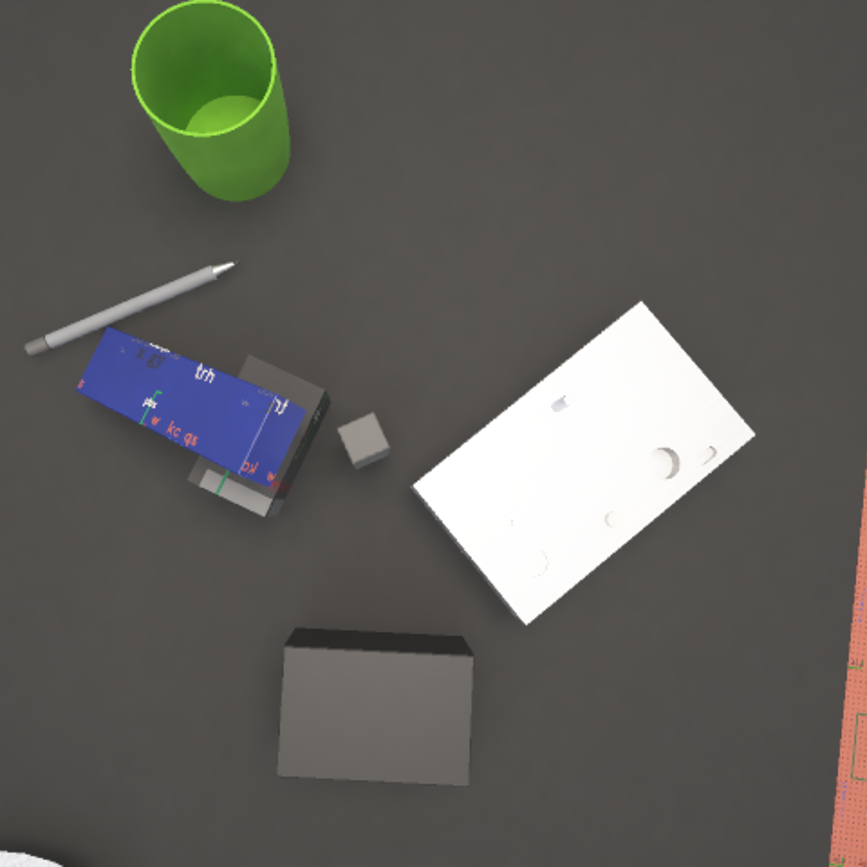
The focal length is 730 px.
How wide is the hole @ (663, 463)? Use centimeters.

1.9

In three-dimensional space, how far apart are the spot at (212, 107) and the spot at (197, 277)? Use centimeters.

11.1

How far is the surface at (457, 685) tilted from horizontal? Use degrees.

0

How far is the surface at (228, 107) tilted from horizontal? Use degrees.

1

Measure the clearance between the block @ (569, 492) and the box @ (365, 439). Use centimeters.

2.3

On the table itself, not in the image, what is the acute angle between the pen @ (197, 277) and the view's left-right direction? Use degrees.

24

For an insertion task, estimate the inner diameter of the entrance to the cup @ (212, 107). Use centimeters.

7.1

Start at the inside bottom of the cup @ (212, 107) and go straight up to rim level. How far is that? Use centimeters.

8.3

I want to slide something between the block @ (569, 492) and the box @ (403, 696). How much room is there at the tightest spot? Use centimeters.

3.2

